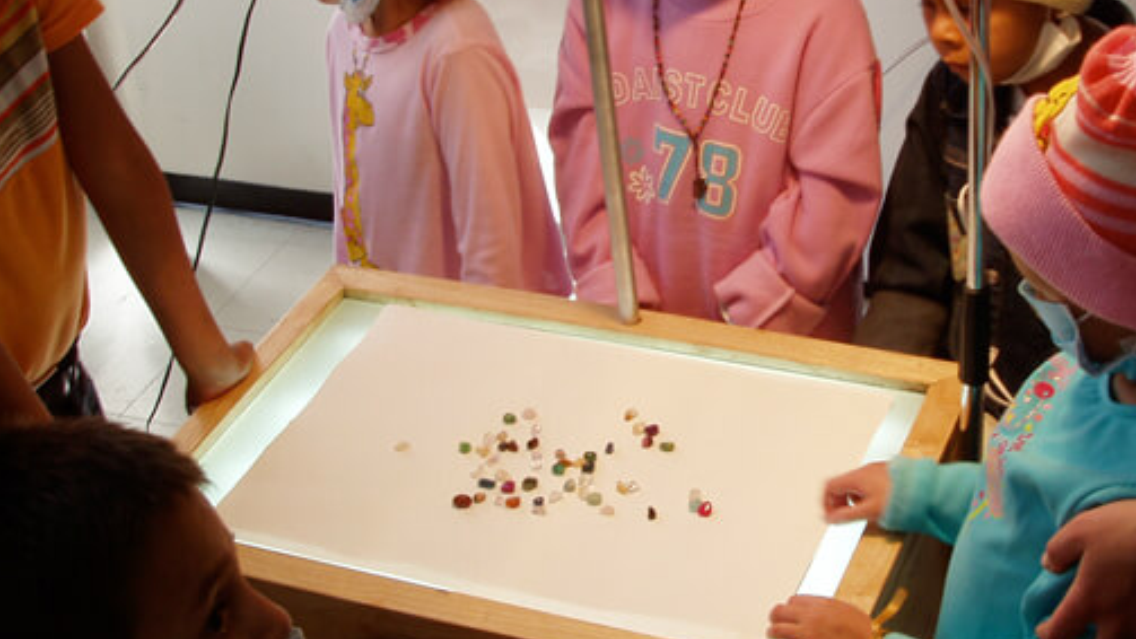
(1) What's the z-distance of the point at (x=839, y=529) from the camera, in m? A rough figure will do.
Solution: 2.04 meters
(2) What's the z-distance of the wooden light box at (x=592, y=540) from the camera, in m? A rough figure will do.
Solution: 2.05 meters
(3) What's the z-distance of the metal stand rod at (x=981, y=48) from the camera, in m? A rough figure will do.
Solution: 1.88 meters
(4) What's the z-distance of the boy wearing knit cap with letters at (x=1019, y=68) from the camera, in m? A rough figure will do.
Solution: 2.37 meters
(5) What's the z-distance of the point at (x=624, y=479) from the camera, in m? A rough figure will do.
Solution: 2.11 meters
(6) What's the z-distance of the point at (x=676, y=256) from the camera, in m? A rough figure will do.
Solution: 2.64 meters
